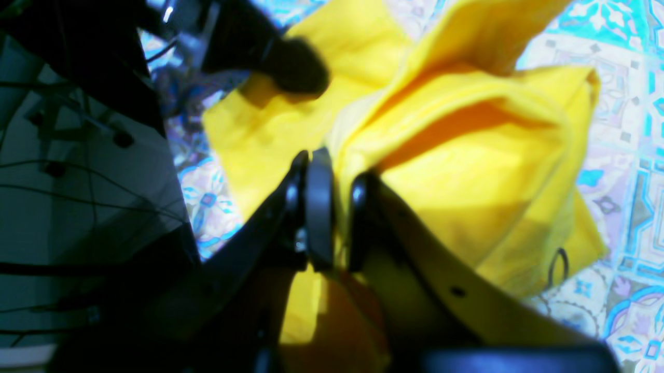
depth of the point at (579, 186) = 201mm
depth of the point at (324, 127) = 247mm
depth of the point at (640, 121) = 202mm
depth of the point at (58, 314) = 1036mm
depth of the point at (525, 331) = 46mm
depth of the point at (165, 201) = 1191mm
